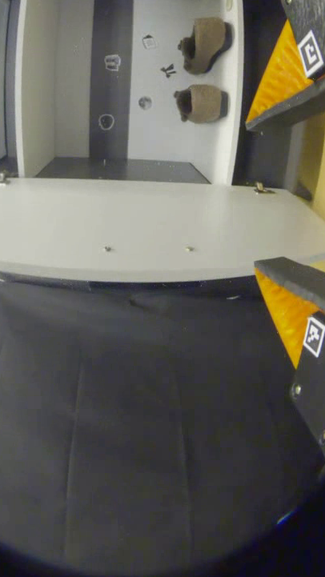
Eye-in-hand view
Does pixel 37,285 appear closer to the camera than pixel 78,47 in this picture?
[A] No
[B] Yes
A
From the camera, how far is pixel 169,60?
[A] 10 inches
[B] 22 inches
B
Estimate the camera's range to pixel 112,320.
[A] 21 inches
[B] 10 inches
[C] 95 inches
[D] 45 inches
D
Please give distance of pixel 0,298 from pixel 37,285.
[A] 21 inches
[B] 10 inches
B
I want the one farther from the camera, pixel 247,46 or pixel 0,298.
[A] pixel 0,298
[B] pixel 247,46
A
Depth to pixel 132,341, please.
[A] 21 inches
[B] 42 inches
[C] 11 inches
B
